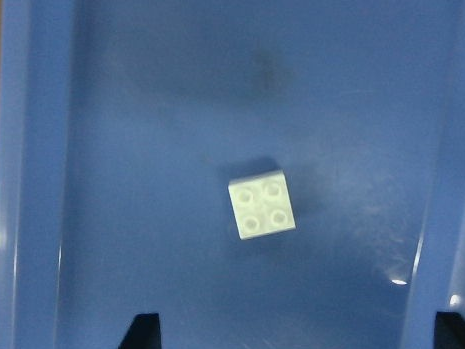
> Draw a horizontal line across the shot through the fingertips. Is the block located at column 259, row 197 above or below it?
above
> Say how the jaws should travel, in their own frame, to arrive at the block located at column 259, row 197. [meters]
0.015 to the left, 0.023 up and 0.098 forward
